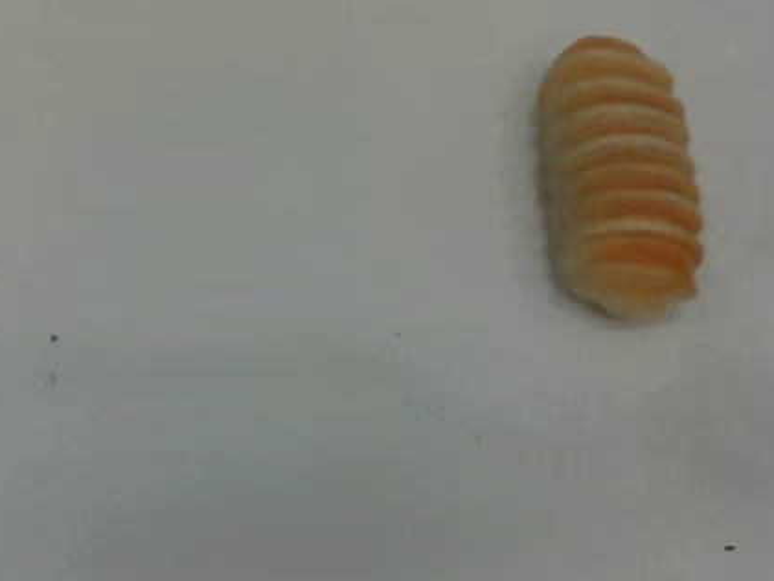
range to the bread located at 624,219:
48.6 cm
the bread located at 624,219 length estimate:
13.6 cm
